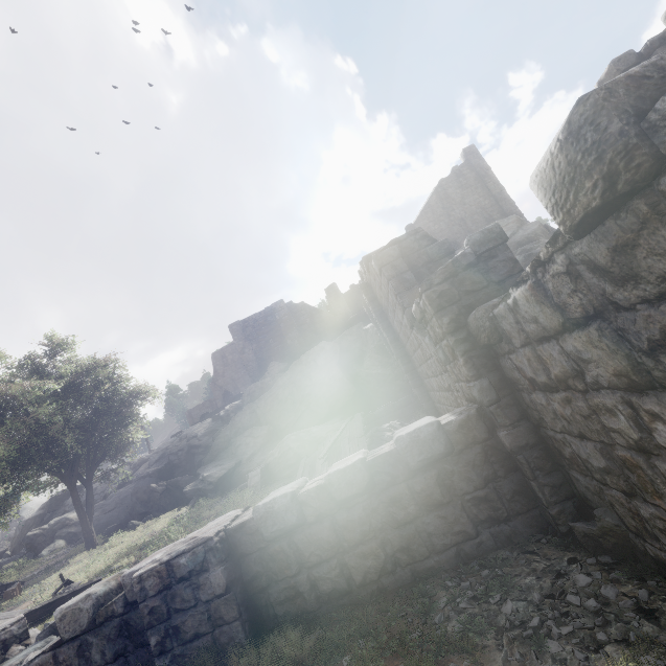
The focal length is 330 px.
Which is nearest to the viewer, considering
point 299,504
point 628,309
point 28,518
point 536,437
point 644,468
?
point 628,309

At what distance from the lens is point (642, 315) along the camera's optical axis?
172 centimetres

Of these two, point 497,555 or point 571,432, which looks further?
point 497,555

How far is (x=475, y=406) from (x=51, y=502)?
50.0m

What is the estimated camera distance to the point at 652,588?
9.37ft

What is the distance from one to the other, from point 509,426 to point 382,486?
72.1 inches

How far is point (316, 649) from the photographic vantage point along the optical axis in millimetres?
3671

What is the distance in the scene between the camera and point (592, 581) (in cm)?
315

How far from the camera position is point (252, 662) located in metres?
3.75

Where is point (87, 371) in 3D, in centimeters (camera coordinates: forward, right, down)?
(2141, -1571, 248)

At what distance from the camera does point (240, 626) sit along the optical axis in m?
4.21

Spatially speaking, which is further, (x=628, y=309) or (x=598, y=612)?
(x=598, y=612)

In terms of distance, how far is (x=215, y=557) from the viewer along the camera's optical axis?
4391mm

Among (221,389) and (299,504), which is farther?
(221,389)

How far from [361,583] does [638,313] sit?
4478 mm

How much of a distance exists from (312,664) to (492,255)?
5226 millimetres

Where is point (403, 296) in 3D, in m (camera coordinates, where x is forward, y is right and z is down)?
(8.84, 1.85, -0.96)

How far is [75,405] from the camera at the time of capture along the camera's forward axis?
20187 mm

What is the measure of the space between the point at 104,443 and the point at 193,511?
9550mm

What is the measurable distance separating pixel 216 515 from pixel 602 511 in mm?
14639

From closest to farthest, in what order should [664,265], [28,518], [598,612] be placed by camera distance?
[664,265] < [598,612] < [28,518]

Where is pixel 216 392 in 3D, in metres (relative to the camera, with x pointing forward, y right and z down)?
(48.41, -16.79, 8.64)

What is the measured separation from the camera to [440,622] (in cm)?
343
